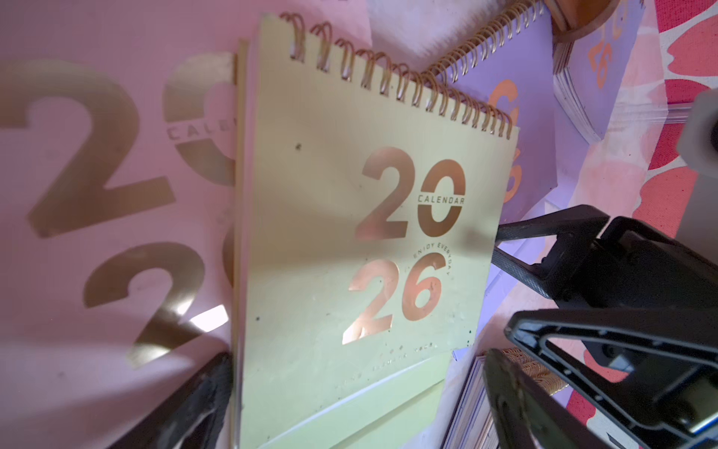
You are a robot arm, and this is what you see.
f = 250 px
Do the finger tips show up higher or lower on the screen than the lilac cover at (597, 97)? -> The finger tips are lower in the 2D image.
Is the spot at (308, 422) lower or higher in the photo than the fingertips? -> The spot at (308, 422) is lower in the photo.
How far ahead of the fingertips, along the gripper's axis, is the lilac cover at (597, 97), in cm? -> 20.3 centimetres.
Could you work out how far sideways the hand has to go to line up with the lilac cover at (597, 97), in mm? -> Around 235 millimetres to the right.
